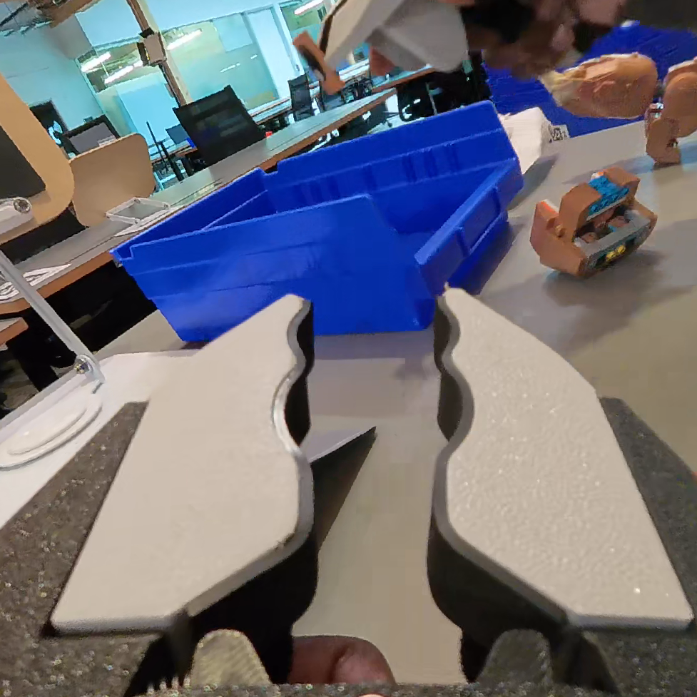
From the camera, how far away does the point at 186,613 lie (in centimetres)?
6.5

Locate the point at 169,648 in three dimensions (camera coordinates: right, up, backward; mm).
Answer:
(-19, -33, -64)

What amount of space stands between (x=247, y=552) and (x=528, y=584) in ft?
0.109

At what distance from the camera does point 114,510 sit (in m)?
0.077

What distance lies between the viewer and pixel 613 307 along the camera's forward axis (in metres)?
0.323

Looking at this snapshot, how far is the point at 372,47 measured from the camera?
1.045 ft

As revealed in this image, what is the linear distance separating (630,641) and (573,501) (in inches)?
0.72

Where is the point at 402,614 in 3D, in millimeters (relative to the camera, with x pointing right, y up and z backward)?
(20, -95, -206)

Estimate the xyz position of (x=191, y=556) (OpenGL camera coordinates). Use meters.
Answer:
(-0.019, -0.025, -0.071)

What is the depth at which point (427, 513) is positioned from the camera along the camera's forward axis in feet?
0.796

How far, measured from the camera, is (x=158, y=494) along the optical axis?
79 millimetres

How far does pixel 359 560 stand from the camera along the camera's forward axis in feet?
0.772

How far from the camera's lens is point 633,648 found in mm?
59

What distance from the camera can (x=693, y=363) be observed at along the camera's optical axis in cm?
25.9
